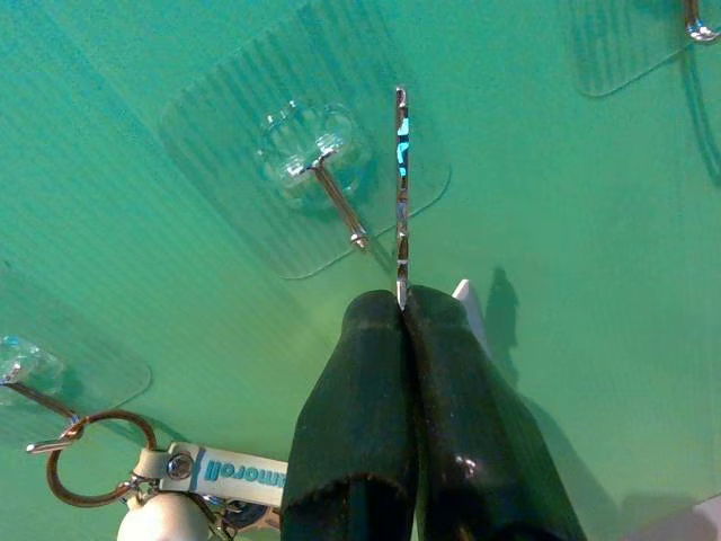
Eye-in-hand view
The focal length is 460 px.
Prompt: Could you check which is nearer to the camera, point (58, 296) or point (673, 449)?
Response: Going with point (58, 296).

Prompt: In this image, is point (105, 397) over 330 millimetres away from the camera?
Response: No

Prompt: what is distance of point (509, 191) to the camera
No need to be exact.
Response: The depth is 121 millimetres.

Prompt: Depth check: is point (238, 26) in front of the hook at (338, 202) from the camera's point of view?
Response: Yes

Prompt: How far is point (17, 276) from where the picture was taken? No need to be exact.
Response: Roughly 108 millimetres.

